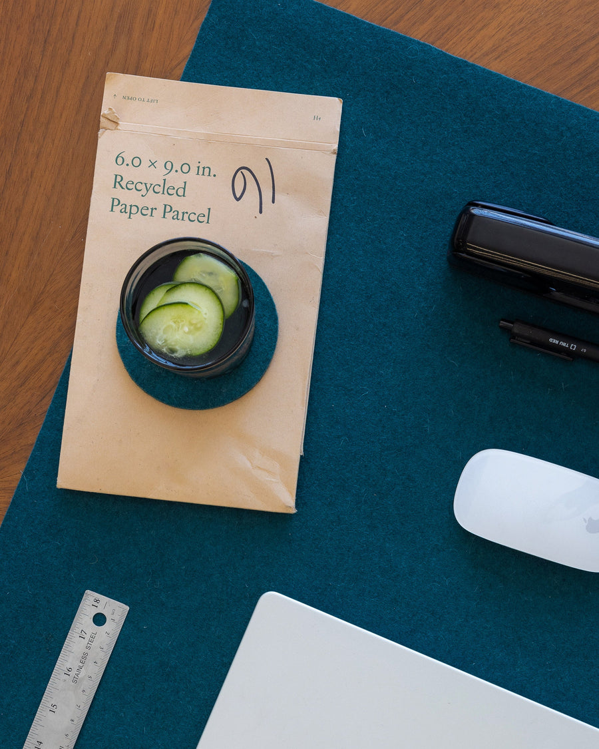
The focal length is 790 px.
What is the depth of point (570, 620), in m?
0.497
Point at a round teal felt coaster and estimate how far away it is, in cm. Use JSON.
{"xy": [216, 385], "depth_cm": 50.6}
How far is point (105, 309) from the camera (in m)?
0.515
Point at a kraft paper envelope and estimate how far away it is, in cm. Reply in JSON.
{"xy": [198, 199], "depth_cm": 51.5}
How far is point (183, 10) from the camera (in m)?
0.535
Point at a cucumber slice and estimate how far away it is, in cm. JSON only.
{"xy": [184, 327], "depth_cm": 45.0}
